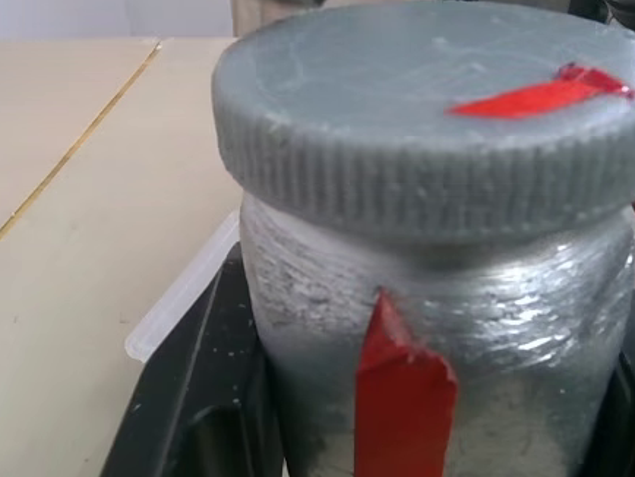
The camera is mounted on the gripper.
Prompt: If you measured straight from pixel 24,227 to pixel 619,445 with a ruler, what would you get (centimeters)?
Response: 35 centimeters

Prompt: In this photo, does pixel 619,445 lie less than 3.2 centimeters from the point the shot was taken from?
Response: No

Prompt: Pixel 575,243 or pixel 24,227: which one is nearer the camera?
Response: Pixel 575,243

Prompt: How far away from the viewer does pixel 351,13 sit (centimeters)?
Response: 7 centimeters

